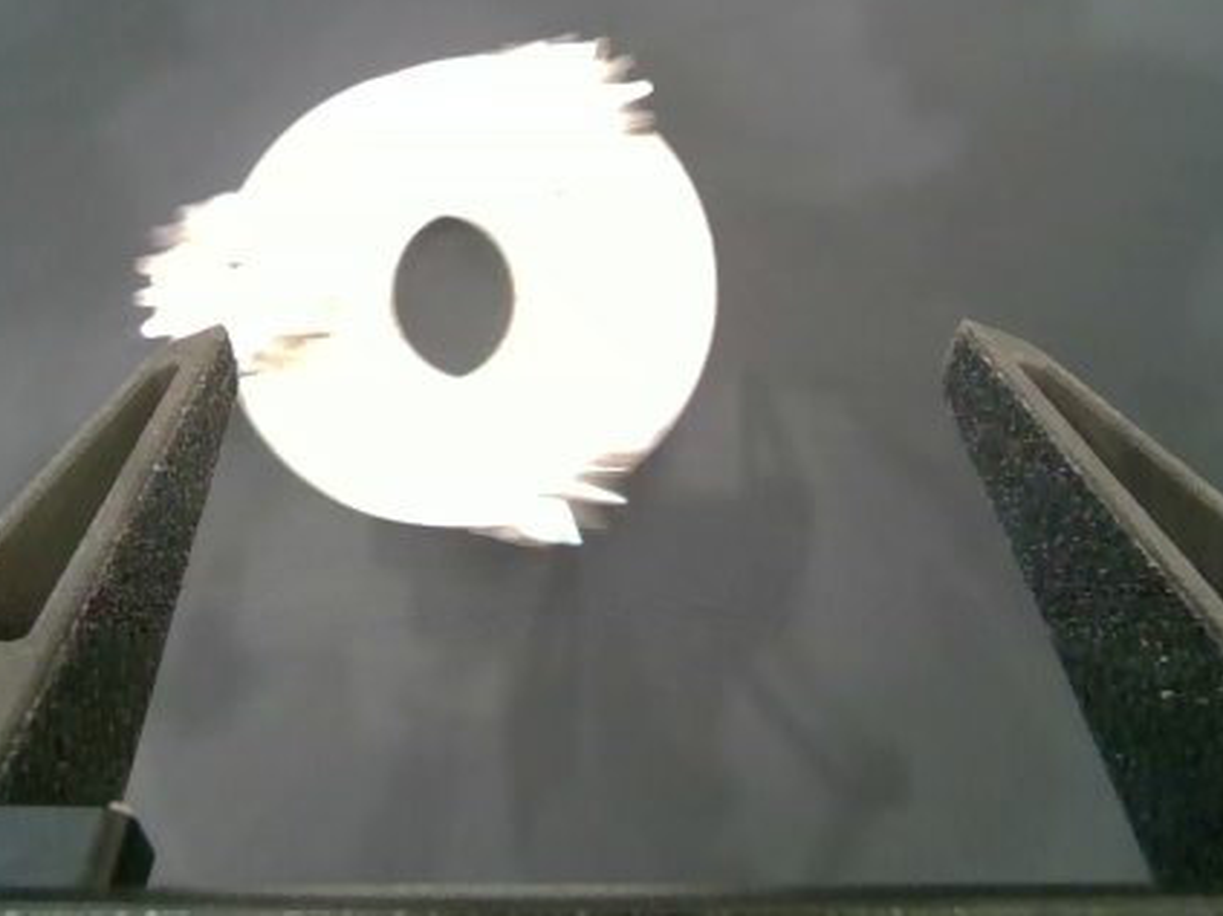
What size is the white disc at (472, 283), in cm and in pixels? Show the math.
Actual size ≈ 15.2 cm
Endpoints: (294, 470), (638, 111)
Size in pixels = √((638 - 294)² + (470 - 111)²) = 497 px
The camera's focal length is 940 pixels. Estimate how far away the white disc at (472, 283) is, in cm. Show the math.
Distance from the camera = focal length × actual size / size in pixels = 940 × 15.2 / 497 = 28.7 cm
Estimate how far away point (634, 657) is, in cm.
29.0
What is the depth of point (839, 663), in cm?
28.3
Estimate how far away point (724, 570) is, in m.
0.29
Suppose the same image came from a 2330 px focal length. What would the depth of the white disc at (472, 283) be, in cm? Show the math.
Distance from the camera = focal length × actual size / size in pixels = 2330 × 15.2 / 497 = 71.3 cm
